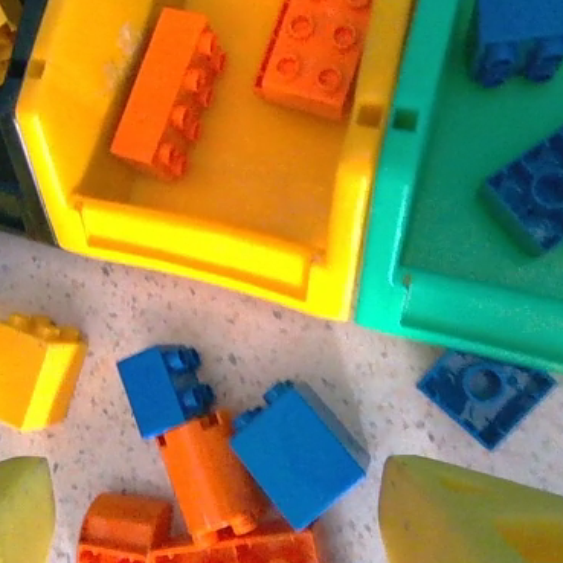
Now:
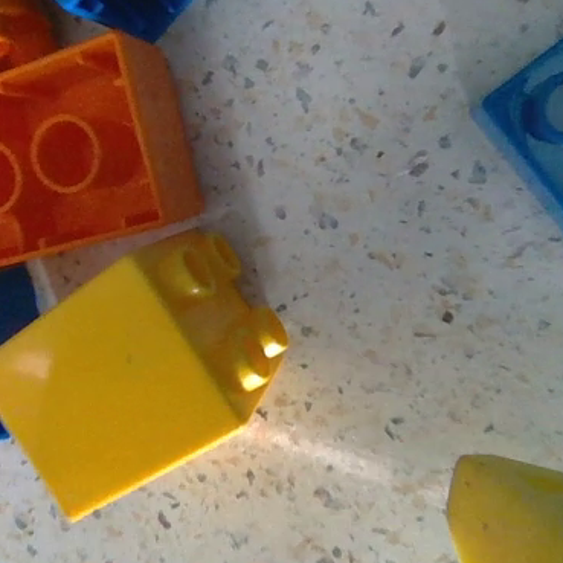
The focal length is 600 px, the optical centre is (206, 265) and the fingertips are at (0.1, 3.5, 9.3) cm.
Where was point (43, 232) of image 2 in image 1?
out of view
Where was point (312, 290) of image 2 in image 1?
out of view
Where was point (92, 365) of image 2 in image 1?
out of view
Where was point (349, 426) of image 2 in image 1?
out of view
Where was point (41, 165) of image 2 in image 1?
out of view
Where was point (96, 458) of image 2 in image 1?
out of view
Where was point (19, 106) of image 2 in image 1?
[256, 552]
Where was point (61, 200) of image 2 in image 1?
out of view
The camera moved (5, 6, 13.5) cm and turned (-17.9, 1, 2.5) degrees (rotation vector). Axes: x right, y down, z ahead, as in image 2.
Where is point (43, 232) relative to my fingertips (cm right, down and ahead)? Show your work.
In image 1: out of view, so can't triangulate
Depth ≈ 10.9 cm
Right of the camera = (x - centre x) × depth / focal length = (43 - 206) × 10.9 / 600 = -3.0 cm
Down from the camera = (y - centre y) × depth / focal length = (232 - 265) × 10.9 / 600 = -0.6 cm
Offset = (right, down, depth) - fingertips = (-3.0, -0.6, 10.9) - (0.1, 3.5, 9.3) = (-3.1, -4.1, 1.6) cm
Between the fingers? no
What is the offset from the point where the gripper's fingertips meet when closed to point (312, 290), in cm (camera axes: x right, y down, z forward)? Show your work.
In image 1: out of view, so can't triangulate
Depth ≈ 11.4 cm
Right of the camera = (x - centre x) × depth / focal length = (312 - 206) × 11.4 / 600 = 2.0 cm
Down from the camera = (y - centre y) × depth / focal length = (290 - 265) × 11.4 / 600 = 0.5 cm
Offset = (right, down, depth) - fingertips = (2.0, 0.5, 11.4) - (0.1, 3.5, 9.3) = (1.9, -3.0, 2.1) cm
Between the fingers? no
